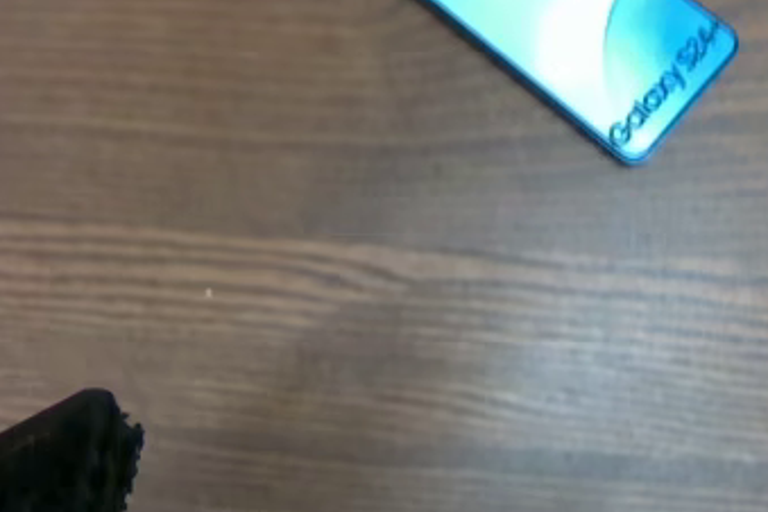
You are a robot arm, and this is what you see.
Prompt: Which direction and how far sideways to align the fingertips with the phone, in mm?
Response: Right 43 millimetres.

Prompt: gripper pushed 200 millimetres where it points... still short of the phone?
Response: Yes.

